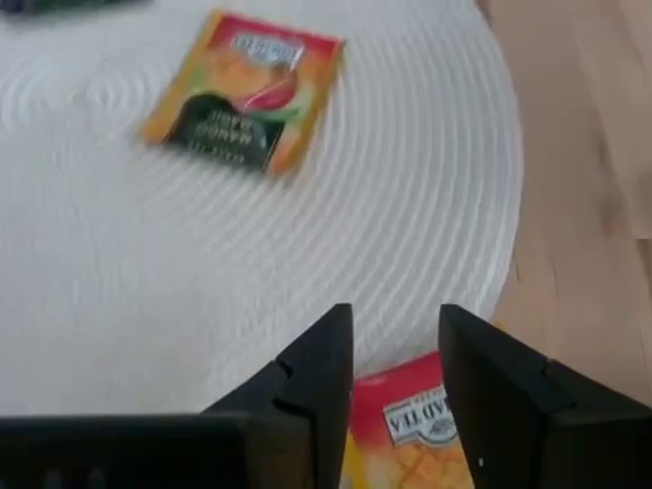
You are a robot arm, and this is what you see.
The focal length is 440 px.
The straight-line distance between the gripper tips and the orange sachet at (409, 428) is two inches.
